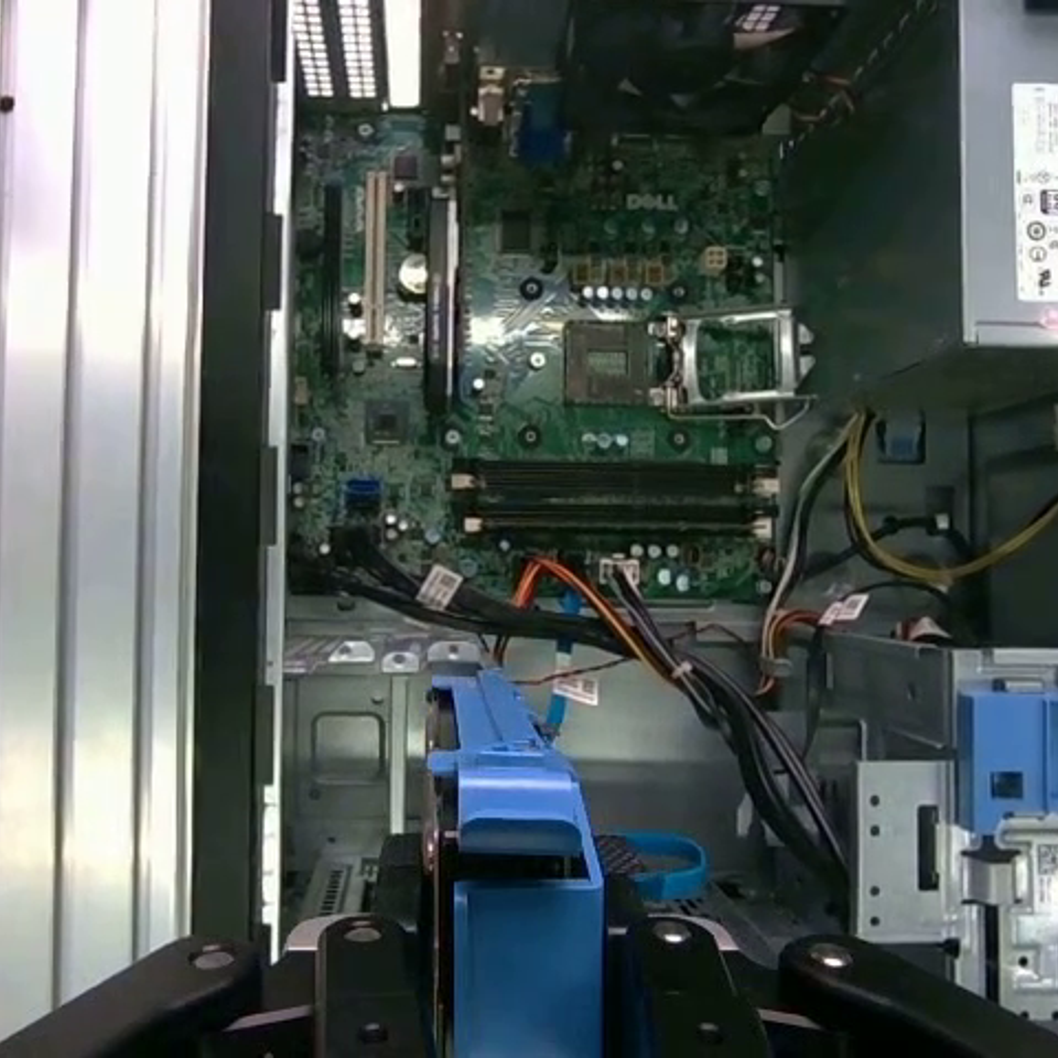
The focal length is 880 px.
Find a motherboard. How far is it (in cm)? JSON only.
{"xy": [541, 331], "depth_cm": 43.9}
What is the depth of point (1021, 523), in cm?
41.2
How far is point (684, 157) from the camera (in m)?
0.444
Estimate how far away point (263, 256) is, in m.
0.280
